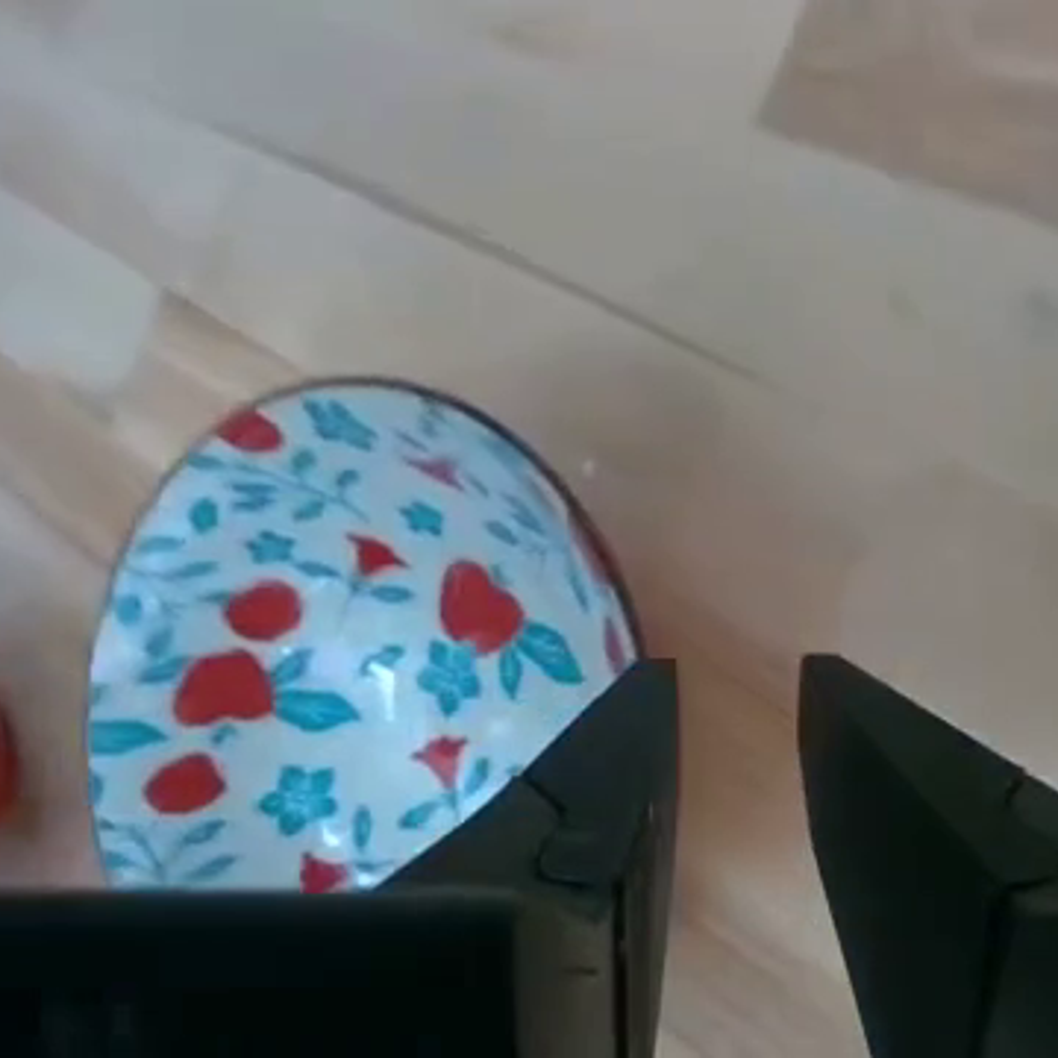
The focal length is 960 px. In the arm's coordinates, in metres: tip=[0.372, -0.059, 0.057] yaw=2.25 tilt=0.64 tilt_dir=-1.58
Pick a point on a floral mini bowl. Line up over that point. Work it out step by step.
Floral mini bowl: at (348, 636)
Going straight down, the gripper lands at: (909, 660)
Error right in the picture ≈ -0.105 m
Error up in the picture ≈ 0.002 m
Picture right, in the arm's axes = (cos(yaw), sin(yaw)) = (cos(2.25), sin(2.25)) = (-0.628, 0.778)
Picture up, in the arm's axes = (-sin(yaw), cos(yaw)) = (-0.778, -0.628)
Move = error right * picture right + error up * picture up = -0.105 * (-0.628, 0.778) + 0.002 * (-0.778, -0.628) = (0.064, -0.083) m
Target = tip + move = (0.372, -0.059) + (0.064, -0.083) = (0.436, -0.142) m
Length of the move = sqrt(0.064^2 + (-0.083)^2) = 0.105 m
Lined up before moving (within 0.02 m)? 0.105 >= 0.02, so no
